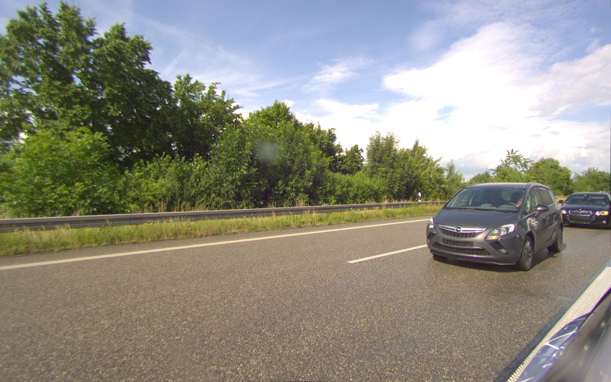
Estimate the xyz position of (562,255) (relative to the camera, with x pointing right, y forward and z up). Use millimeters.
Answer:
(5872, 7103, -1468)

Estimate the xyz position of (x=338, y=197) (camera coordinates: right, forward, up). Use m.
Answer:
(2.15, 18.49, -0.58)

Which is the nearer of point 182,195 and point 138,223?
point 138,223

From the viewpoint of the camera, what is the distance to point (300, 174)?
61.8 feet

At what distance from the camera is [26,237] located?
7388mm

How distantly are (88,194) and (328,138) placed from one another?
69.3ft

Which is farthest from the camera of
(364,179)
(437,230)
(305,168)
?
(364,179)

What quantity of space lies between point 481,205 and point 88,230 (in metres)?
9.62

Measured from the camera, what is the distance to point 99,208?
1056 cm

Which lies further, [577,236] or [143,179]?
[143,179]

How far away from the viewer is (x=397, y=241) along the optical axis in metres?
8.85

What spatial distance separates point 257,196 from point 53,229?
837 cm

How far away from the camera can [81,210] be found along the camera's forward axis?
389 inches

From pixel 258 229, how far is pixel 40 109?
1057cm

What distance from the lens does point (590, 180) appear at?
241 feet

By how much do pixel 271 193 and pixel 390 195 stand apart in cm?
957

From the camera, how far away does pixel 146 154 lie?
1883cm

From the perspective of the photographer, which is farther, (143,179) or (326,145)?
(326,145)

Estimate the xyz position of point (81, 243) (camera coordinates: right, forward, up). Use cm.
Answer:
(-552, 793, -135)

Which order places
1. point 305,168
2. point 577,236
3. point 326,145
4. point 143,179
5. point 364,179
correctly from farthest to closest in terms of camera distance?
1. point 326,145
2. point 364,179
3. point 305,168
4. point 143,179
5. point 577,236

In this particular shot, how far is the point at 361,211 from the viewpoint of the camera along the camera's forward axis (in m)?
15.6

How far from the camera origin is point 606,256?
22.7ft

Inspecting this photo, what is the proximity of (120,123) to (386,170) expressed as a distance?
16802mm
